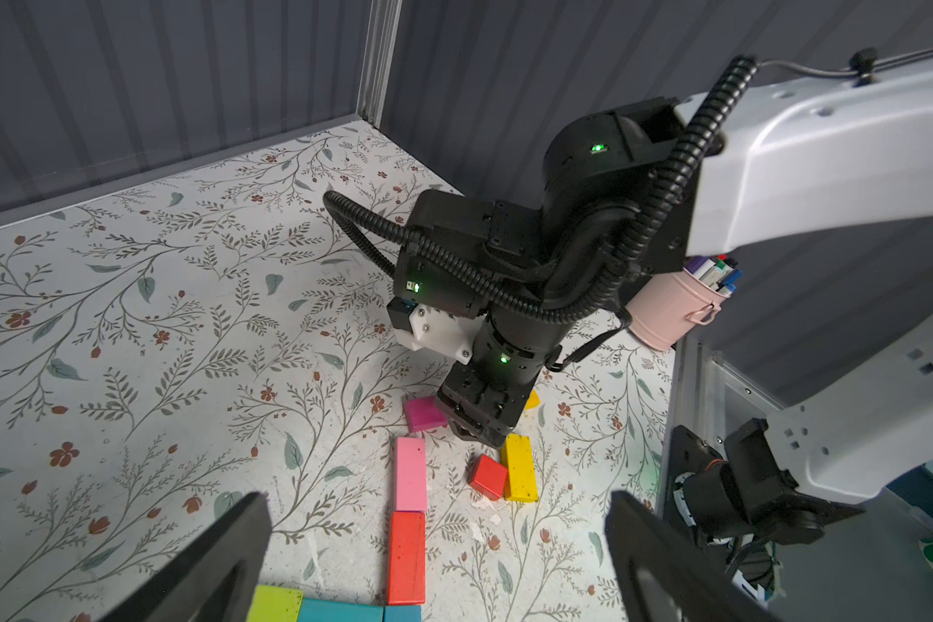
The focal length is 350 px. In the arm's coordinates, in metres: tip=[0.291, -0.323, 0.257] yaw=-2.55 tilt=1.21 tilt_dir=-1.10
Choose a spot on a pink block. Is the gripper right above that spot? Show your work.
Pink block: pixel (409, 450)
Spot straight below the gripper: (338, 590)
Offset right in the image ≈ 0.048 m
Offset up in the image ≈ 0.100 m
Image right, in the arm's axes = (cos(yaw), sin(yaw)) = (cos(-2.55), sin(-2.55)) = (-0.830, -0.558)
Image up, in the arm's axes = (-sin(yaw), cos(yaw)) = (0.558, -0.830)
Move = offset right * image right + offset up * image up = 0.048 * (-0.830, -0.558) + 0.100 * (0.558, -0.830) = (0.016, -0.110) m
Goal = tip + move = (0.291, -0.323) + (0.016, -0.110) = (0.307, -0.433) m
Length of the move = sqrt(0.016^2 + (-0.110)^2) = 0.111 m
Lined up (within 0.02 m)? 0.111 >= 0.02, so no
